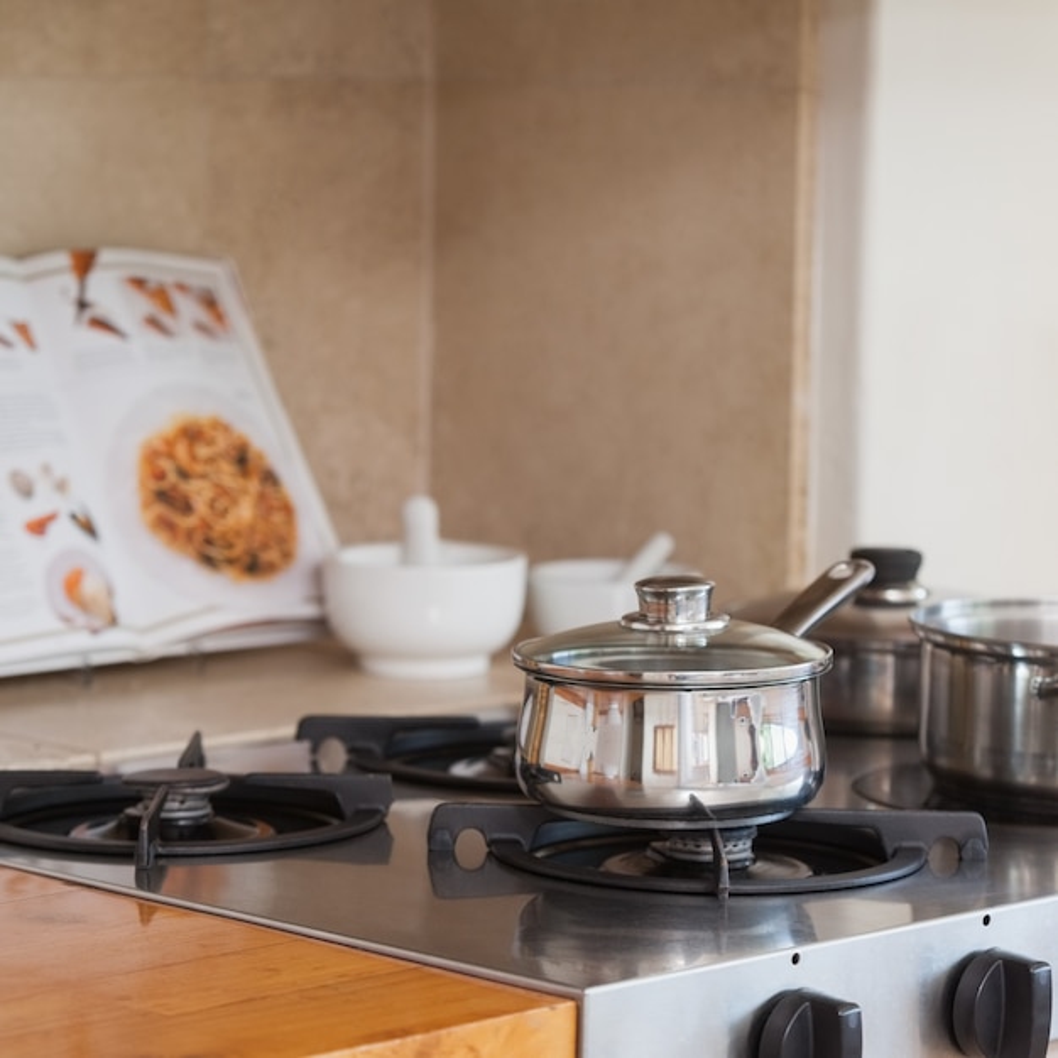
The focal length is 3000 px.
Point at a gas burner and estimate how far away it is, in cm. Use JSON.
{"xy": [712, 850], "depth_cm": 155.7}
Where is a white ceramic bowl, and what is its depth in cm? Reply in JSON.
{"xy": [425, 607], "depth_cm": 205.6}
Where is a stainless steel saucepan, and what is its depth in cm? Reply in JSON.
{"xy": [681, 708], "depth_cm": 151.2}
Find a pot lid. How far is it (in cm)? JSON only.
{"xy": [675, 646], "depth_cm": 153.7}
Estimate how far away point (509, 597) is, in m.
2.095
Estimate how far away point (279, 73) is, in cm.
228.9
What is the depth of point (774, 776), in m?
1.525
